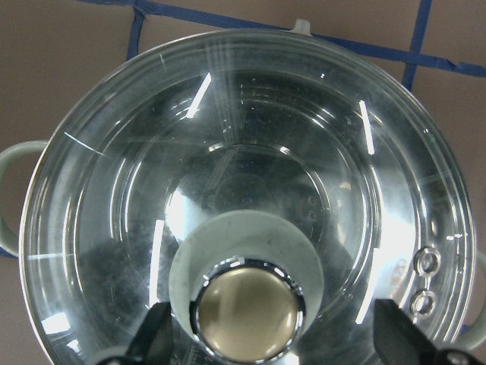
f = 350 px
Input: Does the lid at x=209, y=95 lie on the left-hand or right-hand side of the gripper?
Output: left
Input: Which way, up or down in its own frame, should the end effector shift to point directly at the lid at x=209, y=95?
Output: up
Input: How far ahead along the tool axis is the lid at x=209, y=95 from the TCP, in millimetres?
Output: 48
